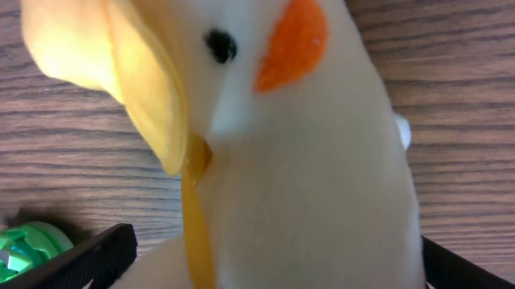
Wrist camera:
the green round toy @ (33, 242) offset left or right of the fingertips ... 10.0 centimetres to the left
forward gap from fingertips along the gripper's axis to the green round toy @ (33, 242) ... 1.5 centimetres
